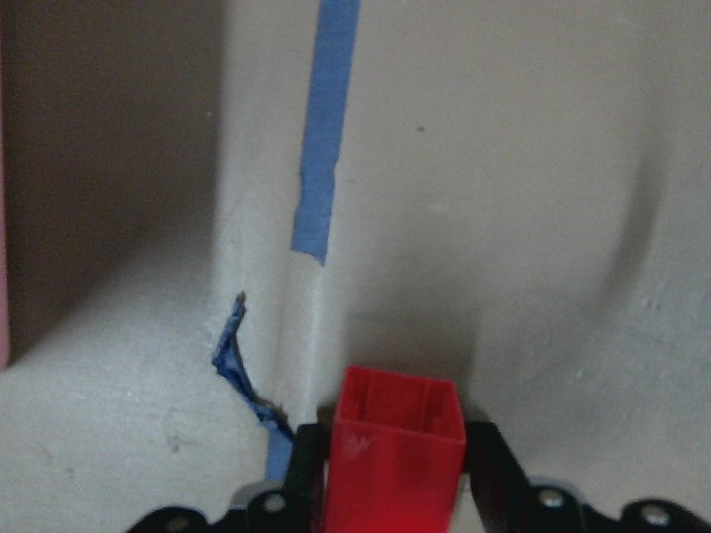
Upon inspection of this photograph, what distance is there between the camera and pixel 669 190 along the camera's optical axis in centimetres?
13.1

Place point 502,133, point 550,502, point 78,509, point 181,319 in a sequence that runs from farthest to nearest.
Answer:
point 78,509 → point 181,319 → point 502,133 → point 550,502

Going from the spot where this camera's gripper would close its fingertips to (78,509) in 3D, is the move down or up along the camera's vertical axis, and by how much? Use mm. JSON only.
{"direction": "down", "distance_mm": 24}

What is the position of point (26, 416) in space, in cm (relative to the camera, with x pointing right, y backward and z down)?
(-10.8, -16.7, 4.9)

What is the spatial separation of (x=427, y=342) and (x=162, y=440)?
90 mm

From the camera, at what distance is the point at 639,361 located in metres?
0.143

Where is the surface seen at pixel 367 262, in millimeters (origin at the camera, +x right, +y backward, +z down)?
(3, -143, -1)

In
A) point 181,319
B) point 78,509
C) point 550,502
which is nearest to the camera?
point 550,502

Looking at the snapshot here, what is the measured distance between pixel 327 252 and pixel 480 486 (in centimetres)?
7.8

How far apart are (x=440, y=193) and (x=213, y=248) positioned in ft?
0.214

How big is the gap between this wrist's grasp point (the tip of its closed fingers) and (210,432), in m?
0.058

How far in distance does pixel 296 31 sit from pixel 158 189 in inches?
2.24

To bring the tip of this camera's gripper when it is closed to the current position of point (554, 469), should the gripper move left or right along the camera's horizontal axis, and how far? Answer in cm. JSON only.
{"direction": "right", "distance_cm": 4.7}

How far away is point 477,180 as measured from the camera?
0.135m

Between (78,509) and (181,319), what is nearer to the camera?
(181,319)

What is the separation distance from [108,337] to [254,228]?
58mm

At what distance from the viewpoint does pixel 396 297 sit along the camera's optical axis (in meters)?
0.145

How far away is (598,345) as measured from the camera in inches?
5.61

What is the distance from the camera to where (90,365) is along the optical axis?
160mm

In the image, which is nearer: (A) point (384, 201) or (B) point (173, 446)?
(A) point (384, 201)

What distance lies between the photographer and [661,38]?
123mm

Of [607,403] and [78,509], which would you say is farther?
[78,509]

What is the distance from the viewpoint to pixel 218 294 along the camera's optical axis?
0.493 feet

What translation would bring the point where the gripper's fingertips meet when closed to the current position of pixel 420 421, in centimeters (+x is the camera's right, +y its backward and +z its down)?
(0.5, 2.1, -1.6)

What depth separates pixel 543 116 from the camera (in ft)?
0.426

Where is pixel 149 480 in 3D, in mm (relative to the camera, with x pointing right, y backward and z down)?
(-68, -168, 70)
